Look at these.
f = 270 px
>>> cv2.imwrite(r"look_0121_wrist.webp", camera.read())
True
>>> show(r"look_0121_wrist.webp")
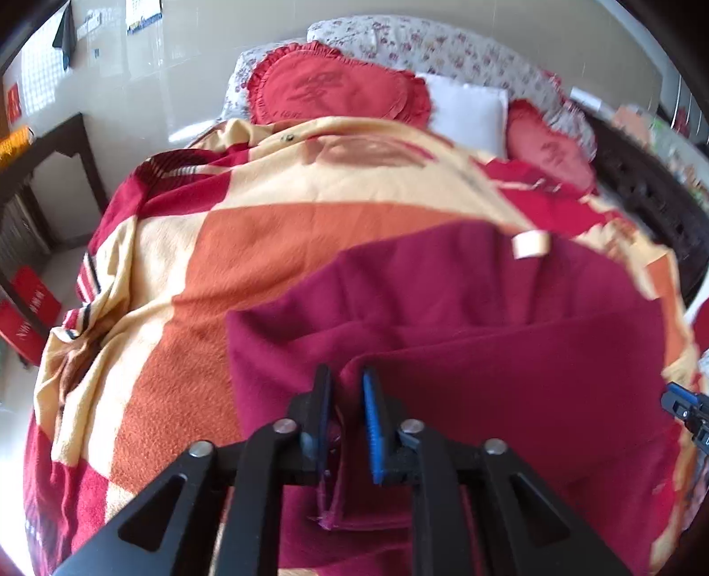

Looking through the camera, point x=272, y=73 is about 0.513 metres away.
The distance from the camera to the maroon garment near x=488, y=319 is 0.165 metres.
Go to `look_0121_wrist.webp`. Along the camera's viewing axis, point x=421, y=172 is 0.254 metres out.
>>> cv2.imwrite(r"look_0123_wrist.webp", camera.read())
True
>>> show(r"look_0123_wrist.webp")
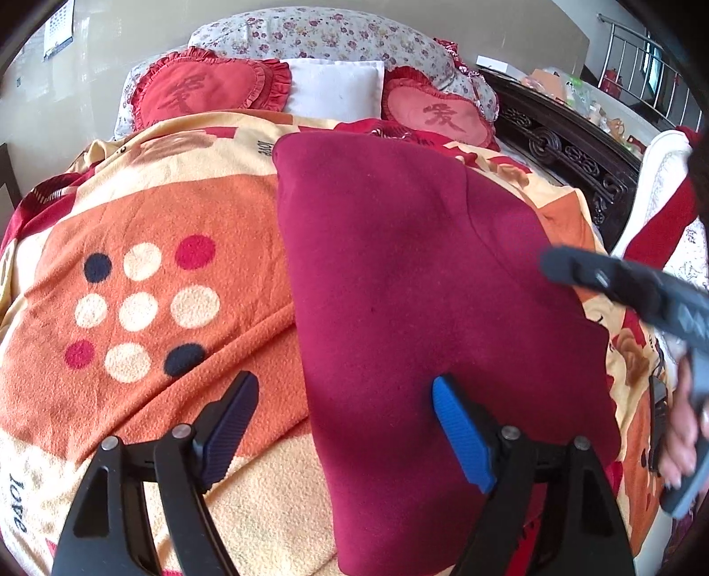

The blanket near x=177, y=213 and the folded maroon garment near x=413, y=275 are 0.191 metres apart.
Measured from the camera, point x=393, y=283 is 0.127 metres away.
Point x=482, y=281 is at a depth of 0.140 metres.
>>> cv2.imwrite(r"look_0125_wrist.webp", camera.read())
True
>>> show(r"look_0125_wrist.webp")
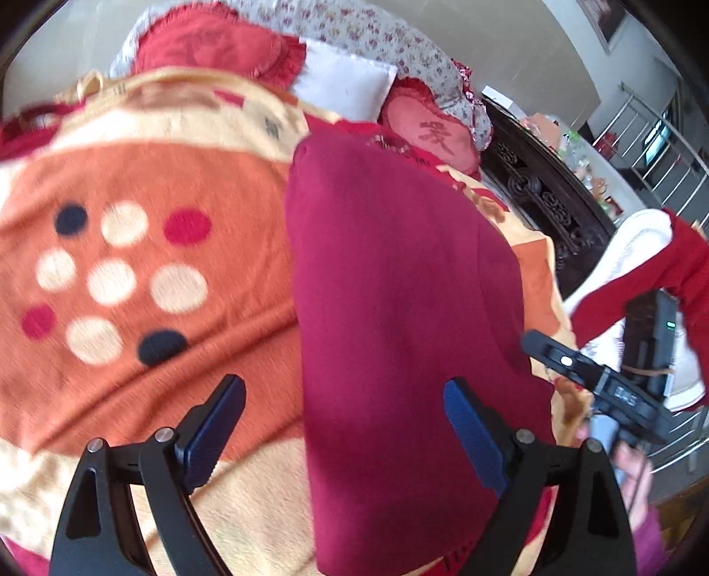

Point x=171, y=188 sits 0.151 metres from the camera.
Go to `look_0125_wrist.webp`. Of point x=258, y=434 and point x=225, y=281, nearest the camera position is point x=258, y=434.
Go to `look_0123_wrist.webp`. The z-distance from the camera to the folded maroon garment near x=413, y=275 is 0.131 metres.
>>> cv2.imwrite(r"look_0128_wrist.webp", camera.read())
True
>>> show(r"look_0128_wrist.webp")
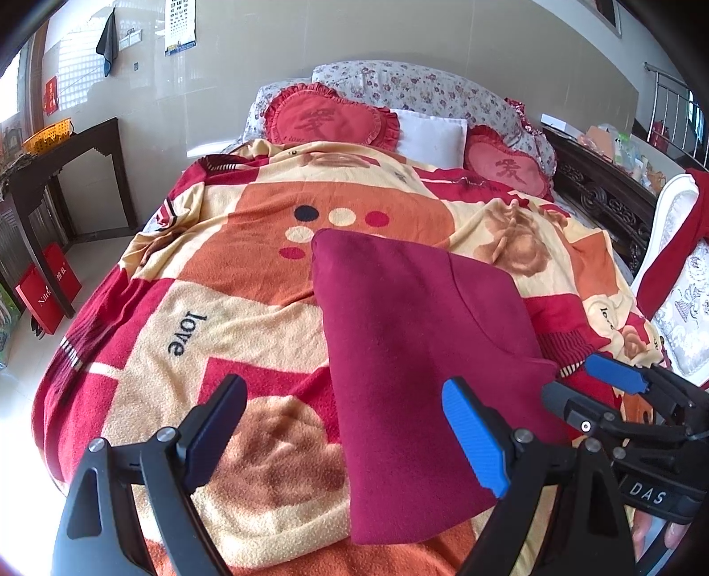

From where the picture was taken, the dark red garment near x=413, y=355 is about 0.185 metres away.
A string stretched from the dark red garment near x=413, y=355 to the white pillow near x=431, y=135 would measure 0.848 metres.
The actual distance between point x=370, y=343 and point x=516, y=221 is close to 0.379 metres.
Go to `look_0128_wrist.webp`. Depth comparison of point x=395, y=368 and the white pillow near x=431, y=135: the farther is the white pillow near x=431, y=135.
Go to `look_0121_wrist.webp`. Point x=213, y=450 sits 0.060 metres from the camera.
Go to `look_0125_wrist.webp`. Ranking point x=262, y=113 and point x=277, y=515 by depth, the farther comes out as point x=262, y=113.
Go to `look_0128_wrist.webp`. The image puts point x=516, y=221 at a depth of 0.401 metres.
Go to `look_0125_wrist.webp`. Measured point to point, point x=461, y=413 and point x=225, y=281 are 0.149 metres apart.
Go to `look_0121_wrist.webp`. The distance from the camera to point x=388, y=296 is 0.167 metres.
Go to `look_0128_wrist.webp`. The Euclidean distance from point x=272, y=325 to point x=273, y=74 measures 1.271 metres.
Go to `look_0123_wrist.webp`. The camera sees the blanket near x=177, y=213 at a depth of 0.185 metres.
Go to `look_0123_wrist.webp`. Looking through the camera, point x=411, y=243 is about 0.139 metres away.
